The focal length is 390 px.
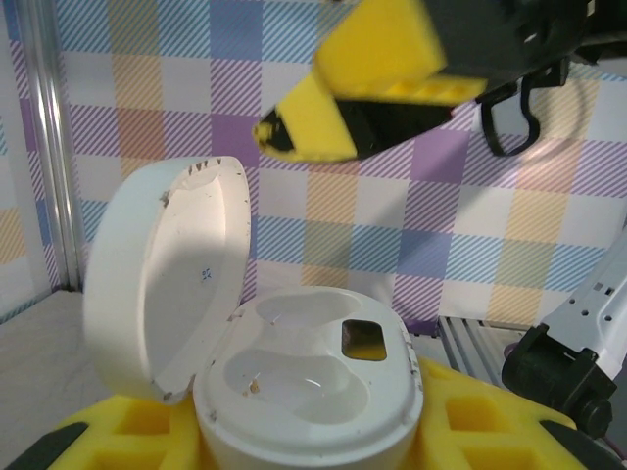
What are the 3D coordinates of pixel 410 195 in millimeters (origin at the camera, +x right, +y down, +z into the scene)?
(179, -71, 668)

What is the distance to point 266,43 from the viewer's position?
622 millimetres

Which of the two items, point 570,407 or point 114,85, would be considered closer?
point 570,407

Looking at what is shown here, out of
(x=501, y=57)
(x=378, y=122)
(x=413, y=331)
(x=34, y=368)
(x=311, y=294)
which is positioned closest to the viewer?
(x=311, y=294)

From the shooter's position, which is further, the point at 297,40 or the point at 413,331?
the point at 413,331

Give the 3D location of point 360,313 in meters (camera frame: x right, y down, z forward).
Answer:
(0.011, 0.017, 0.083)

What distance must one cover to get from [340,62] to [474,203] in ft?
1.969

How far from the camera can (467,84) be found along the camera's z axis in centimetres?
13.3

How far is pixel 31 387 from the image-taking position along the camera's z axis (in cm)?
48.3

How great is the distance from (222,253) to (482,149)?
64.3cm

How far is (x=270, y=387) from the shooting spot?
0.061 m

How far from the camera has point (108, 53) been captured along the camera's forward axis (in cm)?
65.4

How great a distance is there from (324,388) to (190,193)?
4.2cm

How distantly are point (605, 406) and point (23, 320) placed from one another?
0.785 meters

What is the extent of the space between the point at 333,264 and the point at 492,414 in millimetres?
657

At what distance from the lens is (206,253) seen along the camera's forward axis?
79 millimetres

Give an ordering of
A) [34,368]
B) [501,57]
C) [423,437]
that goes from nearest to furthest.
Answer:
[423,437]
[501,57]
[34,368]

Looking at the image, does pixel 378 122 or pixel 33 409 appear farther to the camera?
pixel 33 409

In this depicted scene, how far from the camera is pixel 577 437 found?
0.189 feet

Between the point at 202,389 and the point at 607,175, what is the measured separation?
0.768 m

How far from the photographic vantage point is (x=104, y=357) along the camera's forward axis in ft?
0.164

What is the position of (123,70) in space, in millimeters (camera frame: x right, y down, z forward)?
(-319, -287, 660)

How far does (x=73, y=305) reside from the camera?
2.226ft
